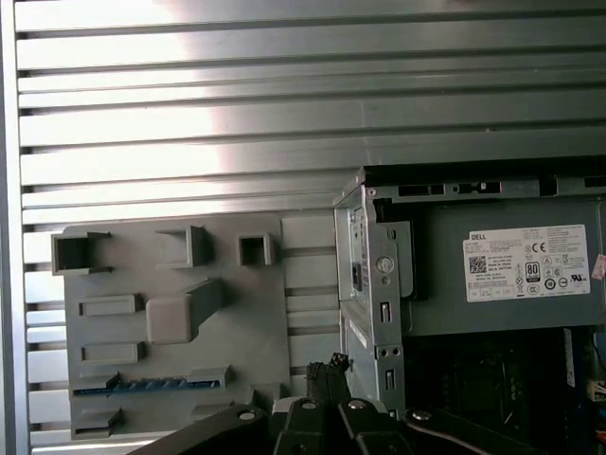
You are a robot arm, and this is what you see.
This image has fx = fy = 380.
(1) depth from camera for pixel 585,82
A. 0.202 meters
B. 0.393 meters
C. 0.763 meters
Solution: B
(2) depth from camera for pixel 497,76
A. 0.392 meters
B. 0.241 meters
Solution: A
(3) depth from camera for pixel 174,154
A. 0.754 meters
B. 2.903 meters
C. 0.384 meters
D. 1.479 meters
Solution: C
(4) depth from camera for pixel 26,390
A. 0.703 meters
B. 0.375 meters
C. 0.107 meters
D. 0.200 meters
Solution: B
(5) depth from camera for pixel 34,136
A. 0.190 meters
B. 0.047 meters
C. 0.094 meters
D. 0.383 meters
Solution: D
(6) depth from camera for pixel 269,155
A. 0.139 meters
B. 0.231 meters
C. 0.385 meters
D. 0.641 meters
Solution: C
